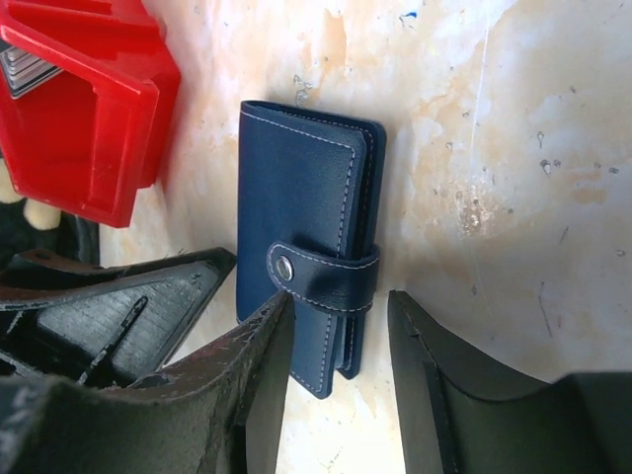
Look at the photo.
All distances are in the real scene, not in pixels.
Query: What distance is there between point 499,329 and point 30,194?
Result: 29.1 cm.
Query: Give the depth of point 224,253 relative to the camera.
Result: 22.5 cm.
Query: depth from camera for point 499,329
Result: 12.1 cm.
